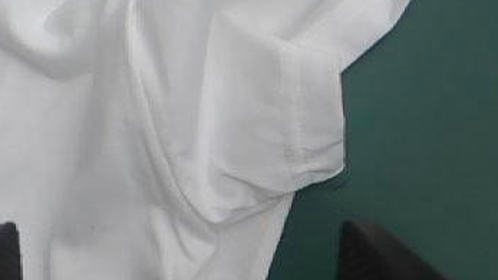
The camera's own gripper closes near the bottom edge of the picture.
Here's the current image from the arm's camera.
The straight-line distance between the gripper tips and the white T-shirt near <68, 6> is 8.3 inches.
